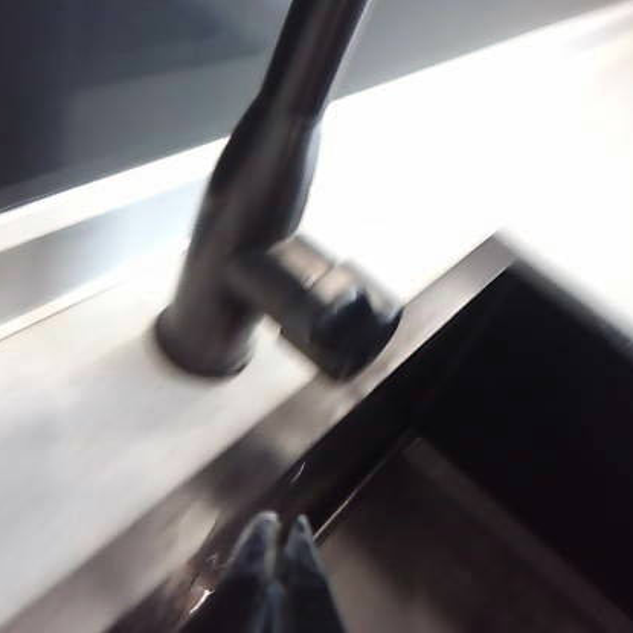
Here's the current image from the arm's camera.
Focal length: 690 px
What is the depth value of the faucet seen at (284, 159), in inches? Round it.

That's 10 inches.

